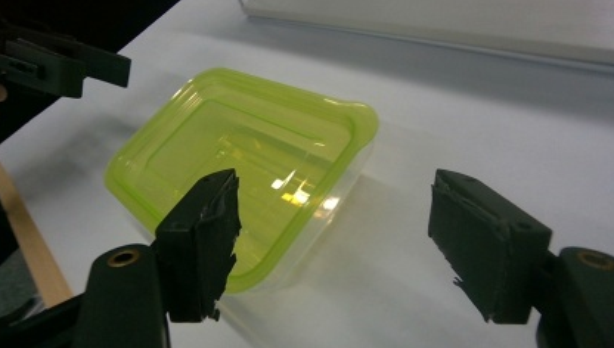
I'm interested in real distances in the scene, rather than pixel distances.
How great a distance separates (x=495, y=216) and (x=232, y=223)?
0.07m

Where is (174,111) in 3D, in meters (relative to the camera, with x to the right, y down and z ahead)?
(-0.092, -0.044, 0.224)

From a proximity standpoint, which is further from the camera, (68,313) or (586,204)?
(586,204)

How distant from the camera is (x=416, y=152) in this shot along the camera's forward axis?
0.20 meters

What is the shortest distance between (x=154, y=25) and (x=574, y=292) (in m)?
0.52

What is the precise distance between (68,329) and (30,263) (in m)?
0.27

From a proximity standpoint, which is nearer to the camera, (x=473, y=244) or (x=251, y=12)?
(x=473, y=244)

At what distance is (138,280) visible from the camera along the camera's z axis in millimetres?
60

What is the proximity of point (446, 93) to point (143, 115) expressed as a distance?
0.28 m

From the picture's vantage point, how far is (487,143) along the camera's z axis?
0.18 meters

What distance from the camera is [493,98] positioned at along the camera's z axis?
0.20 meters

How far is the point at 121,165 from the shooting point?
20.7 cm

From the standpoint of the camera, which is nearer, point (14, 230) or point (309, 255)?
point (309, 255)

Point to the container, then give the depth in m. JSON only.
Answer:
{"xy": [239, 158], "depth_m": 0.212}

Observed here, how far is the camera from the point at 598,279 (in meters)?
0.06

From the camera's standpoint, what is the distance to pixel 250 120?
0.22 metres

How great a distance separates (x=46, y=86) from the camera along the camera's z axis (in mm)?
226

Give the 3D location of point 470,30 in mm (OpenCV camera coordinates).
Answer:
(113, -99, 220)
